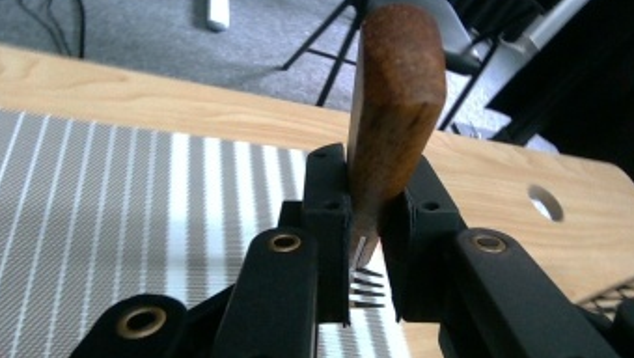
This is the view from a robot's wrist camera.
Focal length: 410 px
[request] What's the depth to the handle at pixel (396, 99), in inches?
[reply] The depth is 2.5 in.
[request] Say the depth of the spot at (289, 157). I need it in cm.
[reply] 32.5 cm from the camera.
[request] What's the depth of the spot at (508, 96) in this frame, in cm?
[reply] 157.8 cm, roughly.
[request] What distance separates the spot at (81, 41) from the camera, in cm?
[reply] It's roughly 112.8 cm from the lens.
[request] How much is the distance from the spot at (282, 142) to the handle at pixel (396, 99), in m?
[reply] I get 0.273 m.
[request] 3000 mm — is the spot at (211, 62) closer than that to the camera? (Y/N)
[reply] Y
